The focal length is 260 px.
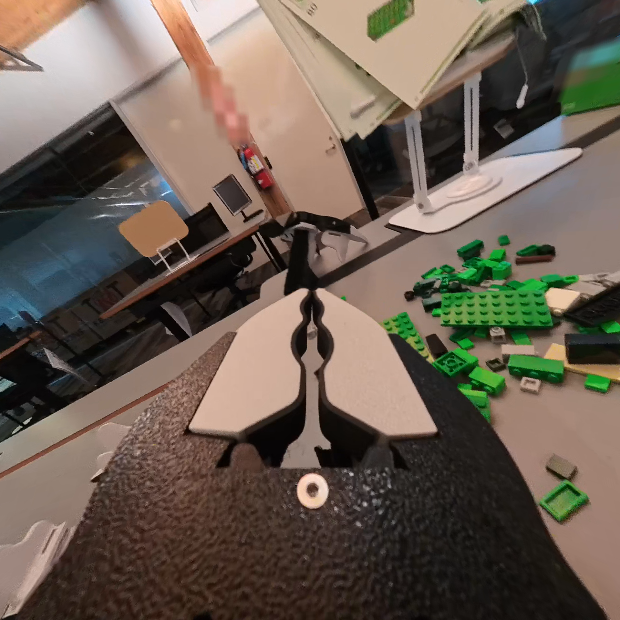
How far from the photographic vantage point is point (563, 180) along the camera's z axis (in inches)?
12.46

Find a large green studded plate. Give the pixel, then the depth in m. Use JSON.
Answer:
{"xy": [496, 312], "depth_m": 0.185}

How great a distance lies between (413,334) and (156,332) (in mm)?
4200

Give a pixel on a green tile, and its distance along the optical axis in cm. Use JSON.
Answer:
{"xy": [563, 500], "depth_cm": 10.9}

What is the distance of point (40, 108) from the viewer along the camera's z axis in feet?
9.279

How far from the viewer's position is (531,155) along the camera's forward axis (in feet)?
1.348

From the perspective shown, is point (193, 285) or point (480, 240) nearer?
point (480, 240)

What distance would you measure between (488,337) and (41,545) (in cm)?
44.2

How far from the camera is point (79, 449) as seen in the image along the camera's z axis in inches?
16.51

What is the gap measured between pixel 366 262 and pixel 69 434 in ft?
2.040

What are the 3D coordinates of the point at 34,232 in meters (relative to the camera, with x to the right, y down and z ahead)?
(-3.650, -1.030, 3.449)

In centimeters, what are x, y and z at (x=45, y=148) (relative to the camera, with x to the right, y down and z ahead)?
(-308.1, -188.2, 302.9)

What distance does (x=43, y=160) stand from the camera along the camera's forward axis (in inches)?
122.73

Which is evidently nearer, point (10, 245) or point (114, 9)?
point (114, 9)

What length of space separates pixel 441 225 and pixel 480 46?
0.681 ft

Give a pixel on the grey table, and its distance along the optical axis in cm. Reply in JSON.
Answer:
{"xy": [517, 431], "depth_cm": 13.6}

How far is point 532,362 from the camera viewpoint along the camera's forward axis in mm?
153

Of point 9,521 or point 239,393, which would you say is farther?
point 9,521

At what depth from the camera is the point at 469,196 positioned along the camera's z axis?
389 mm

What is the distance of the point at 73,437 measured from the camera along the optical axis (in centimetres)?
47.3
